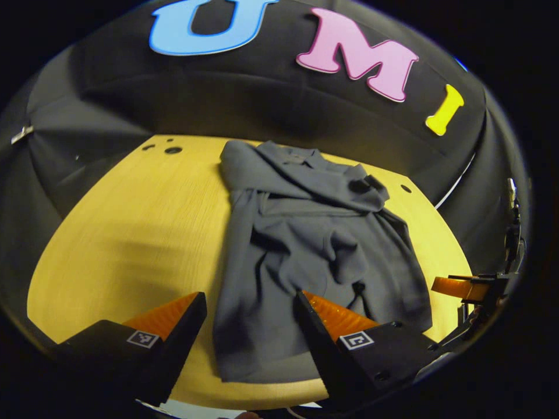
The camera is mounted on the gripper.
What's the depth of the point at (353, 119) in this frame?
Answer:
47.6 centimetres
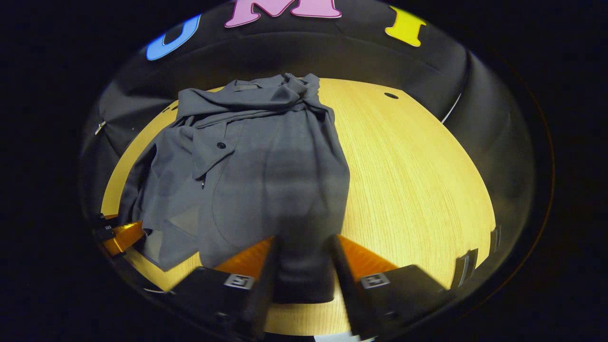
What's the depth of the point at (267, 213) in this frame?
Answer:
16.1 centimetres
